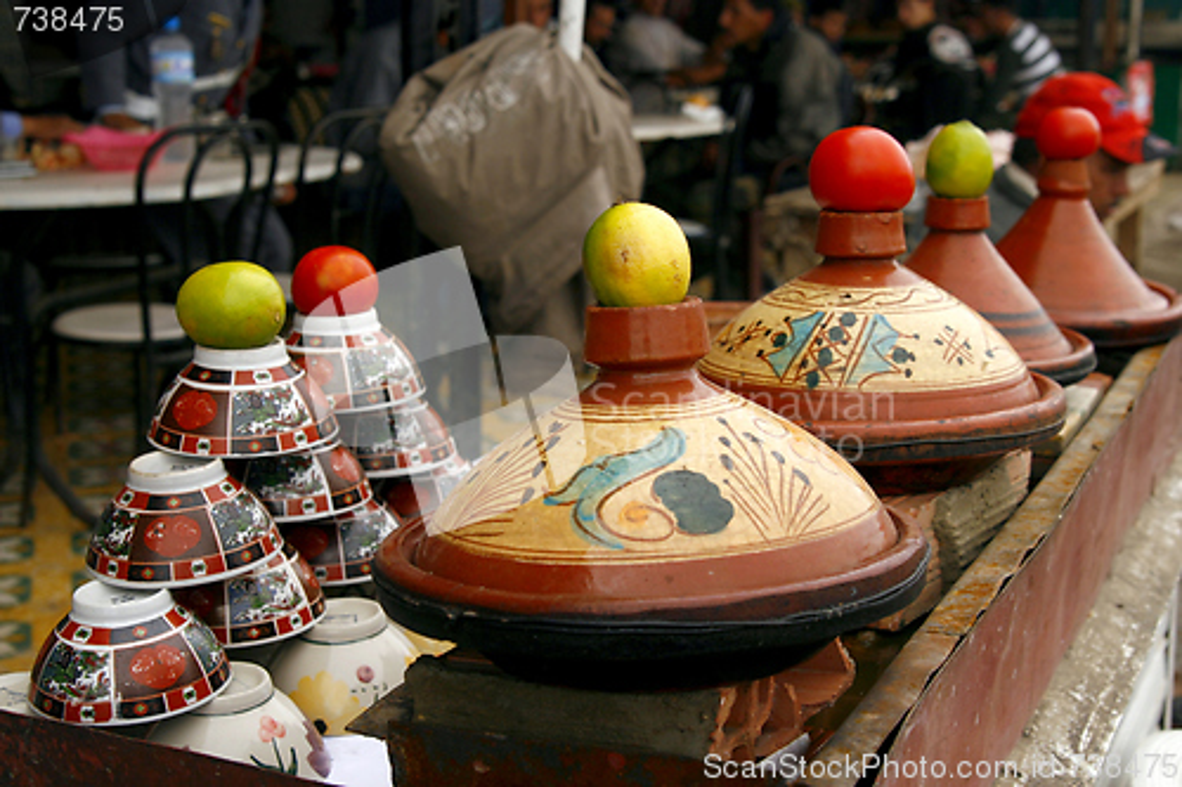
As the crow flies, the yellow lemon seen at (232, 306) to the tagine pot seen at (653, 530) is 33.9 cm.
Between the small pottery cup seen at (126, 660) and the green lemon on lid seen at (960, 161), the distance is 79.3 cm.
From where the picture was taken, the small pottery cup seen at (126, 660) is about 103.1 cm away.
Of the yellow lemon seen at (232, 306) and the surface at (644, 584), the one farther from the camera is the yellow lemon seen at (232, 306).
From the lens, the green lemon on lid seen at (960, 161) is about 145.4 cm away.
